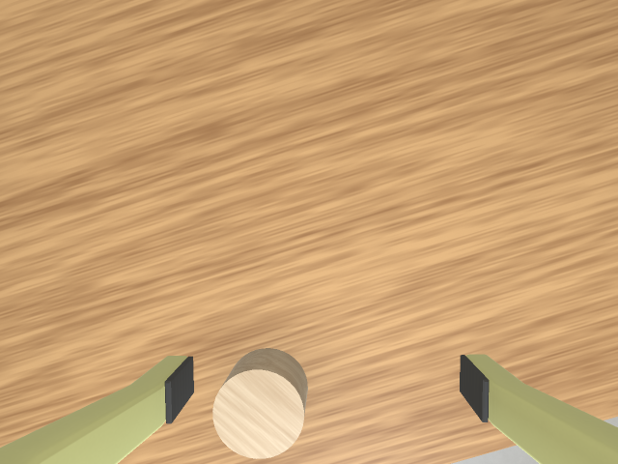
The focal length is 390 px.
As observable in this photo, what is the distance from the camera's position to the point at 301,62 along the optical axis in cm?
23.2

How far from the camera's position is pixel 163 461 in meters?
0.252

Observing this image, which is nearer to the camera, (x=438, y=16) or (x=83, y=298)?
(x=438, y=16)

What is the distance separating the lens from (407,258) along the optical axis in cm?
23.5

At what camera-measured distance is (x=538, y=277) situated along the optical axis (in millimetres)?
231

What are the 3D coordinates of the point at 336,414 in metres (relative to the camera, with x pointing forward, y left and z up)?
(0.244, -0.018, -0.113)

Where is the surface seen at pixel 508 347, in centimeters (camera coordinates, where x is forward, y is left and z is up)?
(23.5, -12.2, -7.1)

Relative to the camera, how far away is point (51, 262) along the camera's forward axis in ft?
0.816

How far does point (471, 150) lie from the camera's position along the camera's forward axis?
9.03 inches

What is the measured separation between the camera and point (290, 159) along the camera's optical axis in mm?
236

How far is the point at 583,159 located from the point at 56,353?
34.3cm

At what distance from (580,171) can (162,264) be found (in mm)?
258

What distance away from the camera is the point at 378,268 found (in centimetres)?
23.7

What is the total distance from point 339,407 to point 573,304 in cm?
15.6

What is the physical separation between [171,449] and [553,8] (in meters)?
0.353
